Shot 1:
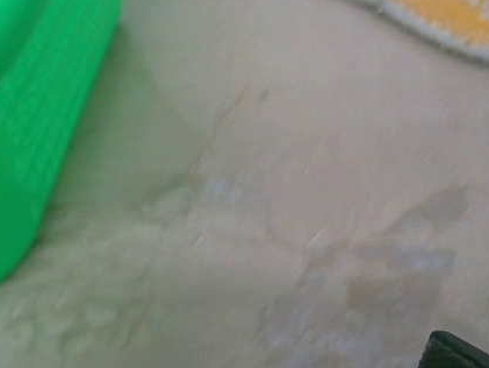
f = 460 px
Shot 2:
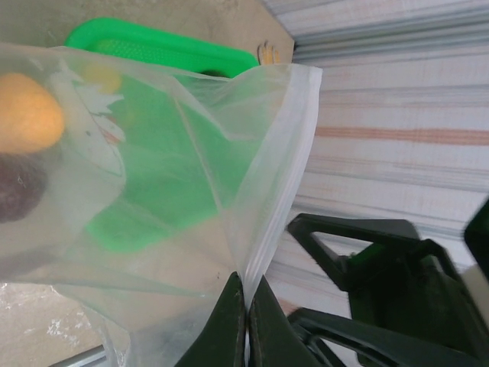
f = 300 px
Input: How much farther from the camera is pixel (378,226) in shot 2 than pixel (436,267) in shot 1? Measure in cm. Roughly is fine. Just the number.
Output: 3
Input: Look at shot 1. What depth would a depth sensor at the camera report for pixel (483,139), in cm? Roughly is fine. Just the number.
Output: 19
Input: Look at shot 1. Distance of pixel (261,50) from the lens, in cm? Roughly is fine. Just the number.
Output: 23
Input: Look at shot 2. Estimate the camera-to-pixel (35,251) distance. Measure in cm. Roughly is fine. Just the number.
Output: 32
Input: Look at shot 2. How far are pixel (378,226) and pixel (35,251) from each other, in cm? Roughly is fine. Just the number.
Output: 34
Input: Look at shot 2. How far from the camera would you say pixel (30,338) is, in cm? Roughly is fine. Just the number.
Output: 37
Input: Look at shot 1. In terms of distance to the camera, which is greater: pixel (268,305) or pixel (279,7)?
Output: pixel (279,7)
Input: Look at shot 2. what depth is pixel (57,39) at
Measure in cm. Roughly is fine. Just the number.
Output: 35
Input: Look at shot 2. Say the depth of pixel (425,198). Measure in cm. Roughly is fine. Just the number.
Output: 71
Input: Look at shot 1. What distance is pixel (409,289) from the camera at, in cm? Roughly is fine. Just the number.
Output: 15
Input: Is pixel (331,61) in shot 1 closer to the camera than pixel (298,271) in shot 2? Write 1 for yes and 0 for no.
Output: 1
